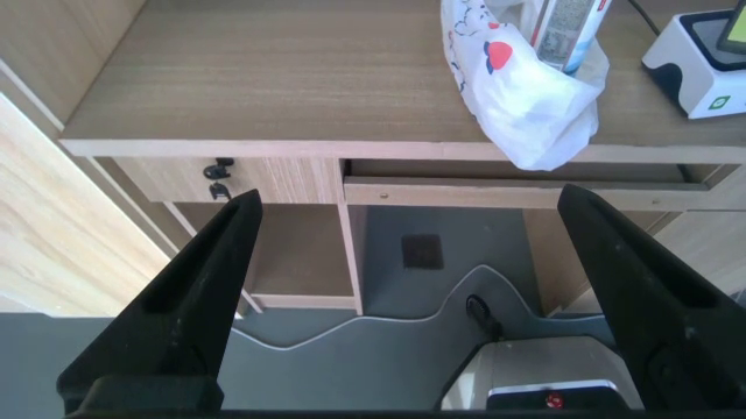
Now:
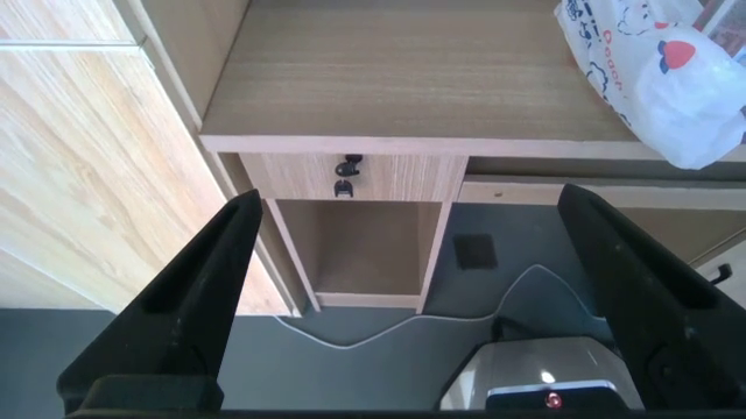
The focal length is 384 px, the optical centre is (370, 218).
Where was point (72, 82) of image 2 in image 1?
out of view
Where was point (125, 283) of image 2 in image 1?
[48, 286]
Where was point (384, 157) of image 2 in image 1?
[254, 160]
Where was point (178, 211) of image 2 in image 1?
[71, 214]
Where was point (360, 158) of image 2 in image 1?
[232, 161]
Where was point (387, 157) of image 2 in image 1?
[258, 160]
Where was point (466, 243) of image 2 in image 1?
[413, 244]
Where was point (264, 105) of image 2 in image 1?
[130, 109]
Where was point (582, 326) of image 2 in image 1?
[522, 327]
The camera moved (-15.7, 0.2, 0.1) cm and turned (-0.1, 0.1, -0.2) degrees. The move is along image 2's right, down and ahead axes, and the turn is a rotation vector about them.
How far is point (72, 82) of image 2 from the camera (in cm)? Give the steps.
Match in image 1: out of view, so can't triangulate
Estimated depth: about 36.4 cm
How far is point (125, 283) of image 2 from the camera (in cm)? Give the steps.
Match in image 1: (48, 286)
Lens distortion: small
Corrected for the turn = (48, 286) rotated by (0.1, -0.1, 0.2) degrees = (47, 284)
Shift in x = 47 - 125 = -78 px
Pixels from centre = 47 - 370 = -323 px
Depth = (focal length * move right - pixels from centre * move ahead) / shift = (384 * (-15.7) - (-323) * 0.1) / (-78) = (-6028.8 - (-32.3)) / (-78) = -5996.5 / (-78) = 76.9 cm
